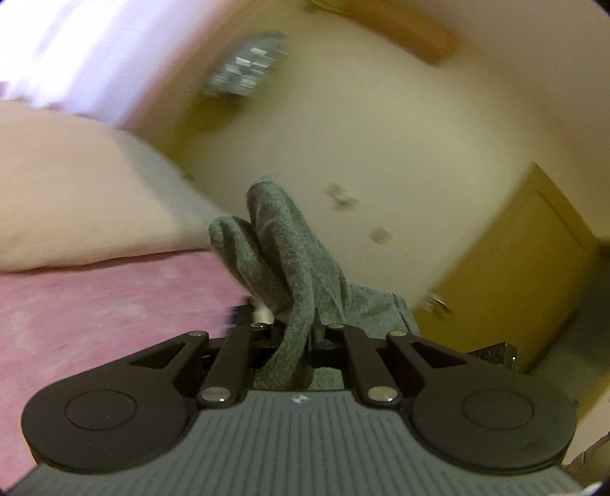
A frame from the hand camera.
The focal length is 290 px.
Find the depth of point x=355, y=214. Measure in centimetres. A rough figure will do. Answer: 182 centimetres
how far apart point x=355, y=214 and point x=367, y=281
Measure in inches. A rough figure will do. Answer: 18 inches
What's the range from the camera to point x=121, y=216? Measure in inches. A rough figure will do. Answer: 26 inches
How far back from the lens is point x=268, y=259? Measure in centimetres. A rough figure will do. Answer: 14 centimetres
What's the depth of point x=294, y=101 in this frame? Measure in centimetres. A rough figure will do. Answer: 185 centimetres
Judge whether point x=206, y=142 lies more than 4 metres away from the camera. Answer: nope
